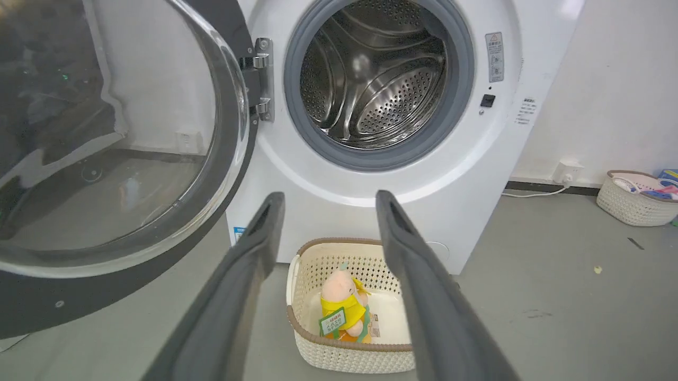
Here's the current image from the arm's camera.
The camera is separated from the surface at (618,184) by 40.9 in.
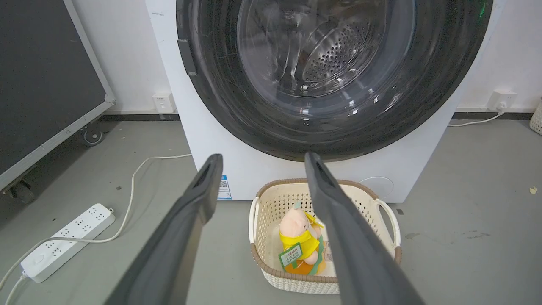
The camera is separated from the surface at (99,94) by 37.8 in.
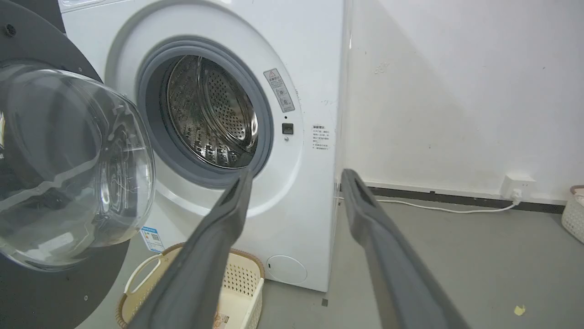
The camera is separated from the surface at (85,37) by 18.3 in.
